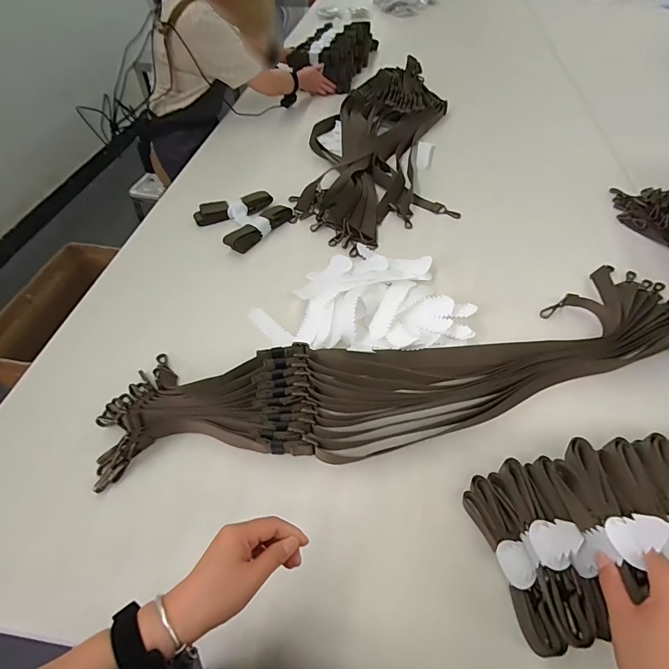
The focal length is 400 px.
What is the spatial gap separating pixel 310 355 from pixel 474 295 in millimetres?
380

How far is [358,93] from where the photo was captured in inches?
54.85

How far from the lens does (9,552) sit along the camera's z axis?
1.848 feet

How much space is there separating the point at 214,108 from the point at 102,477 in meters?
1.237

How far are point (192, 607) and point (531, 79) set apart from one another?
193.4 cm

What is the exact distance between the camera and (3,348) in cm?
95.1

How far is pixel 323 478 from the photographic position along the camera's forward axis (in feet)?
1.906

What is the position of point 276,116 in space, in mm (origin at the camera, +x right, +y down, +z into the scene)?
(-204, -766, 1401)

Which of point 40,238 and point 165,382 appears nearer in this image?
point 165,382

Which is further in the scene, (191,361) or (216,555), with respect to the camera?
(191,361)

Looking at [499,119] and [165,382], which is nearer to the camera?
[165,382]

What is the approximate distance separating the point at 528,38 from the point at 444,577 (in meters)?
2.317

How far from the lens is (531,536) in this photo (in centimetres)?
46.5

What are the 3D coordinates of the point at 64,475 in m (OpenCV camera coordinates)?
(-0.421, 0.220, 0.620)

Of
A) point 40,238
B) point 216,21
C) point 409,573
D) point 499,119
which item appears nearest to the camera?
point 409,573

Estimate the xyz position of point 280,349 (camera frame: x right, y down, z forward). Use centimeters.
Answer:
(-9.0, 2.6, 66.5)

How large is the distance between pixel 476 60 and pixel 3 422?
2.067 metres

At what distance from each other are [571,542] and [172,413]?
0.546m

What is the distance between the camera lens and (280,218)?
984mm

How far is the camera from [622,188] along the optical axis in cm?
106.5

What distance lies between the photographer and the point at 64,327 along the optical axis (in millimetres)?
779

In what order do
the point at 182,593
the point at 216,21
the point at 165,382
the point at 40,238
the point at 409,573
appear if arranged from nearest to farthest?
the point at 182,593 < the point at 409,573 < the point at 165,382 < the point at 216,21 < the point at 40,238

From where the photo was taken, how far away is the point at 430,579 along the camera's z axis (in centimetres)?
50.7
